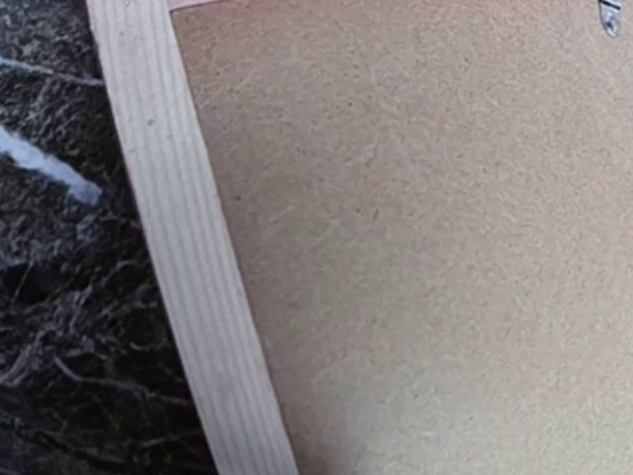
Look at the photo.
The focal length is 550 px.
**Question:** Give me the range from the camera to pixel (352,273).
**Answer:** In camera coordinates, pixel (352,273) has a depth of 0.113 m.

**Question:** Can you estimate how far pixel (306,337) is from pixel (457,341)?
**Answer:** Taking depth into account, pixel (457,341) and pixel (306,337) are 0.036 m apart.

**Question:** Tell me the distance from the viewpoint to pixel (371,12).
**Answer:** Measured from the camera, pixel (371,12) is 0.115 m away.

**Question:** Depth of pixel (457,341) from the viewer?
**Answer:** As far as I can tell, pixel (457,341) is 0.121 m from the camera.

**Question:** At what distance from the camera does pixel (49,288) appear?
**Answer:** In camera coordinates, pixel (49,288) has a depth of 0.101 m.

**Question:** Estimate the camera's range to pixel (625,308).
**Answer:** The camera is separated from pixel (625,308) by 0.139 m.

